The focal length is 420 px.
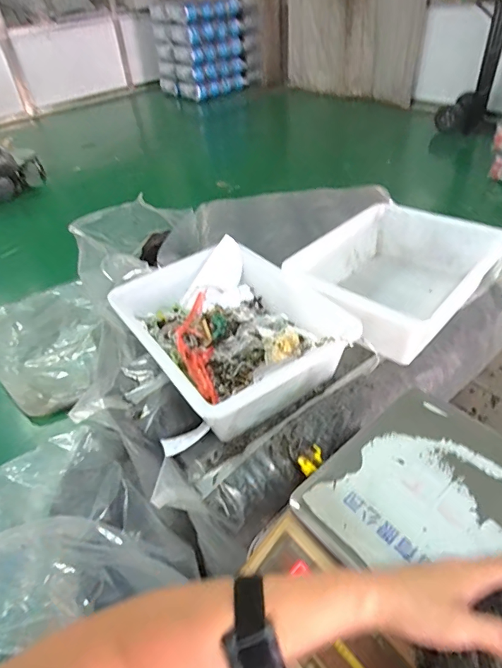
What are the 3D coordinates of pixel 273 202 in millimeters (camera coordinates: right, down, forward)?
(81, -471, 1519)

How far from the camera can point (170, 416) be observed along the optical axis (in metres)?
0.703

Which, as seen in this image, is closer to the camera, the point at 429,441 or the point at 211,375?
the point at 429,441

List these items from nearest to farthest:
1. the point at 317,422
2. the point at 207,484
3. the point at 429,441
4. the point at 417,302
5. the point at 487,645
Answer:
the point at 487,645, the point at 429,441, the point at 207,484, the point at 317,422, the point at 417,302

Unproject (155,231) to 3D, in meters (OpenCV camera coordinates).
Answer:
(-0.367, -0.396, 1.615)

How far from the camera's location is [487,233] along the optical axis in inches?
31.91

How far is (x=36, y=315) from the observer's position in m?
1.955

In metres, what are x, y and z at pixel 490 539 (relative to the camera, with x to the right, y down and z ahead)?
(0.222, 0.190, 0.403)

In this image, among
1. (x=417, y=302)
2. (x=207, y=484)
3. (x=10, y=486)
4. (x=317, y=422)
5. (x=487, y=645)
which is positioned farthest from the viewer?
(x=10, y=486)

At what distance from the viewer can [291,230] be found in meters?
1.479

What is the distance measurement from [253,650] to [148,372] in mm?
500

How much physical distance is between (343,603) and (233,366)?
419 millimetres

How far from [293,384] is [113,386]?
309 millimetres

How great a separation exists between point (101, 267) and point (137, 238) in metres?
0.209

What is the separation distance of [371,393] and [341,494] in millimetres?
270

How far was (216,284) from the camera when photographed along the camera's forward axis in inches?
31.81

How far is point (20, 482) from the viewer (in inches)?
38.22

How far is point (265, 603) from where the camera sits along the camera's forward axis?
0.299 metres

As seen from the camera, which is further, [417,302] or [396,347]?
[417,302]

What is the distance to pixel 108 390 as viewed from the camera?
27.65 inches

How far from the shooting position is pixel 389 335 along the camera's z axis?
686 millimetres

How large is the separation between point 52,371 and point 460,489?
1714 millimetres
